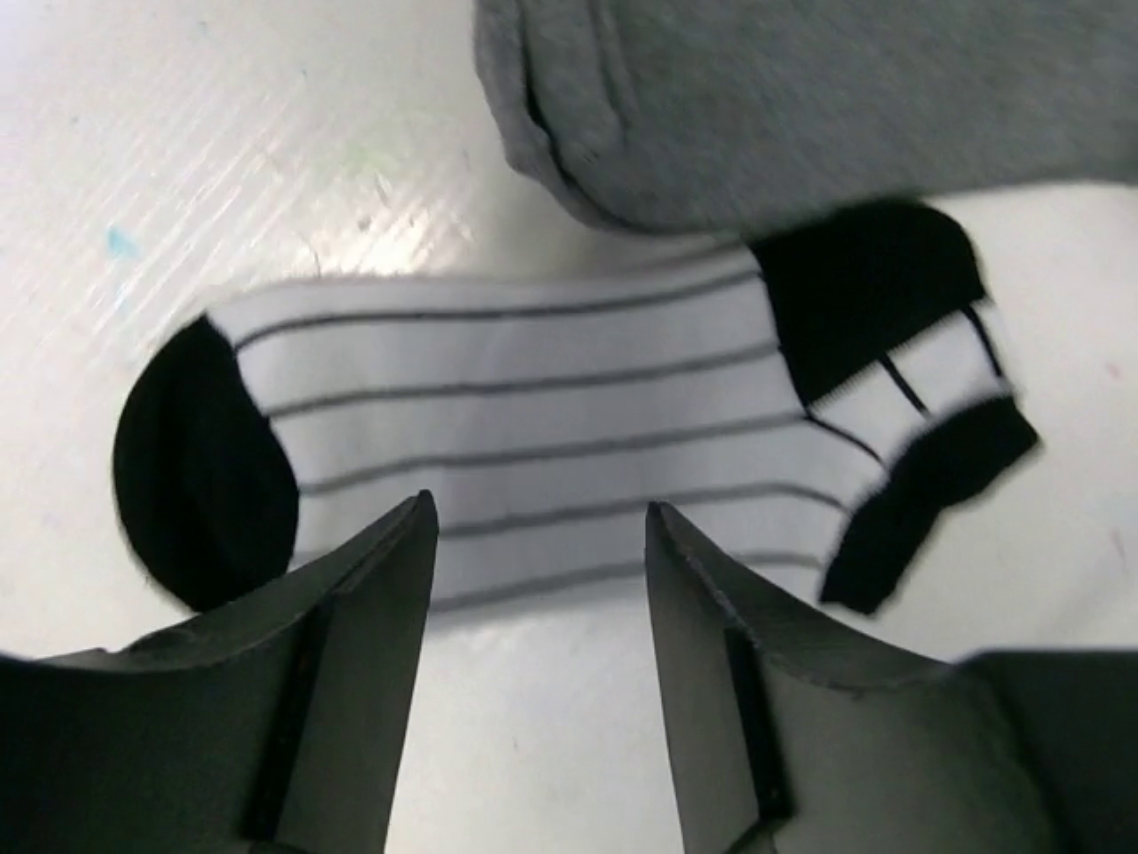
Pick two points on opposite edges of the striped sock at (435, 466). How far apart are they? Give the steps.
Actual size: about 21.1 cm
Endpoints: (120, 509), (1010, 389)
Size in pixels = sqrt((1010 - 120)^2 + (509 - 389)^2) = 898 px
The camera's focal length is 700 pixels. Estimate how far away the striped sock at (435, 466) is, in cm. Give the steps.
Distance from the camera = focal length * actual size / size in pixels = 700 * 21.1 / 898 = 16.4 cm
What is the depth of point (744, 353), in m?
0.17
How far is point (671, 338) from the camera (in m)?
0.17
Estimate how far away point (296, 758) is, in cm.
7.6
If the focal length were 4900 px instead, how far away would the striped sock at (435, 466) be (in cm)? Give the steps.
Distance from the camera = focal length * actual size / size in pixels = 4900 * 21.1 / 898 = 115.1 cm
